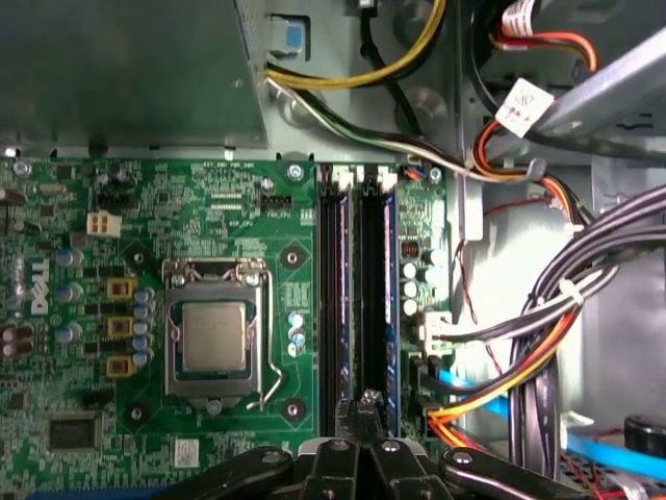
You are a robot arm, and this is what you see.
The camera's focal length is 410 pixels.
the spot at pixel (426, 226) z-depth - 216 millimeters.
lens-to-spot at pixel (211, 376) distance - 198 millimeters.
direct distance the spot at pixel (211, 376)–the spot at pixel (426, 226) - 131 millimeters.
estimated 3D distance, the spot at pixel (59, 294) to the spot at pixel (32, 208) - 45 millimeters.
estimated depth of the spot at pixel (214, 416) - 202 millimeters.
